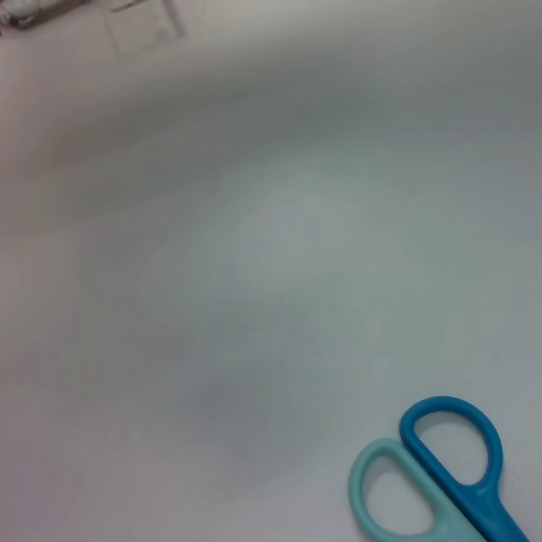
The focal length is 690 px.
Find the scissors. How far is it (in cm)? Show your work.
Pixel: (470, 514)
Opposite edges: (351, 469), (500, 469)
Size in pixels = 500 - 351 = 149 px
Physical size: about 4.7 cm
Distance = focal length * physical size / size in pixels = 690 * 4.7 / 149 = 21.8 cm
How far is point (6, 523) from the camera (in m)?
0.230
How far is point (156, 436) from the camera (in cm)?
23.7
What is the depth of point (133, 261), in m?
0.263
